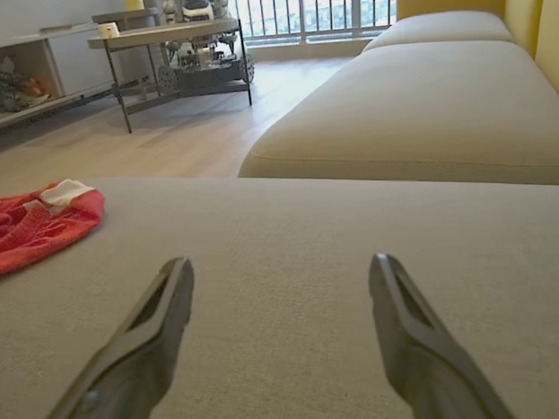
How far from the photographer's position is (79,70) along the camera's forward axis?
2.750 metres

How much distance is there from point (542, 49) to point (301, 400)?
1.433 m

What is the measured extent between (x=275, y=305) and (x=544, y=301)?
0.574 ft

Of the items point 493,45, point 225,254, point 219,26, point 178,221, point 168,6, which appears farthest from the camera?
point 168,6

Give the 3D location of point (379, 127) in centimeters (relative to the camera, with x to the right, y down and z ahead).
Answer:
(16.8, -13.6, 75.0)

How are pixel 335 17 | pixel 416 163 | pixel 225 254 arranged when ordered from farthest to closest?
pixel 335 17 > pixel 416 163 > pixel 225 254

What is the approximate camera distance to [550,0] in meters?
1.291

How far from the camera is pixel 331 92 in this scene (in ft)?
3.347

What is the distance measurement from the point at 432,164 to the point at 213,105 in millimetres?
2272

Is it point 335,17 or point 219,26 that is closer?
point 219,26

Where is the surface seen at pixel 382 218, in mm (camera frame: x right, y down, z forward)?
(94, 9, 406)

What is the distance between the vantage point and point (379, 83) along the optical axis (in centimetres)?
104.1

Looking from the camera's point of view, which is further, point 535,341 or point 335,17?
point 335,17

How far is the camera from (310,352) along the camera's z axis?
10.52 inches

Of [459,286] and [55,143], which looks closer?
[459,286]

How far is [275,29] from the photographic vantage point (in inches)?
169.10

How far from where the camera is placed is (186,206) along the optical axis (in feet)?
1.594

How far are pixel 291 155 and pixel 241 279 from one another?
44.1 cm

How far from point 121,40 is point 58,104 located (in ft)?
2.247

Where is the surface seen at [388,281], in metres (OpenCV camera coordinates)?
(0.023, 0.015, 0.094)

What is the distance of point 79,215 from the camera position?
466 mm

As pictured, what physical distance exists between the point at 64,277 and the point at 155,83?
2961 millimetres

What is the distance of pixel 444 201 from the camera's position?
42.9 cm
